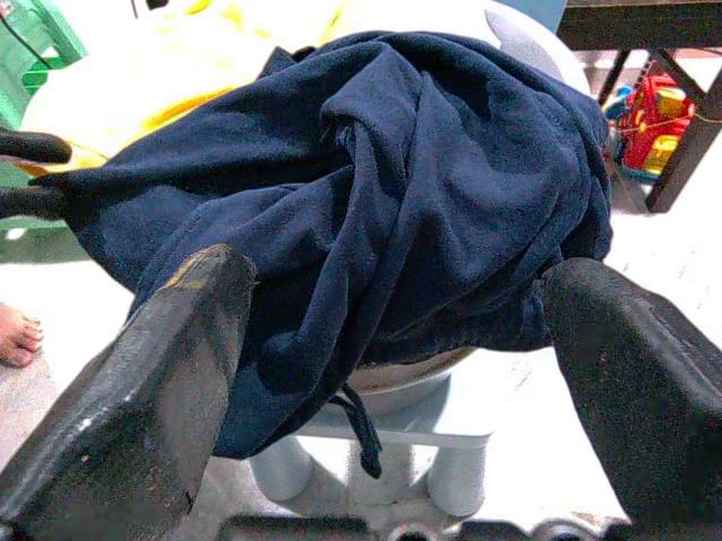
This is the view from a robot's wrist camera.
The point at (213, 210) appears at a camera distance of 19 cm.
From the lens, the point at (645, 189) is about 104 cm away.
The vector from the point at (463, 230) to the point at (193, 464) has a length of 14 cm.
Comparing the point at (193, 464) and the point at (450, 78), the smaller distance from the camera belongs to the point at (193, 464).
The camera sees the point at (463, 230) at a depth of 18 cm.
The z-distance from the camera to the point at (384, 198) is 18 cm.
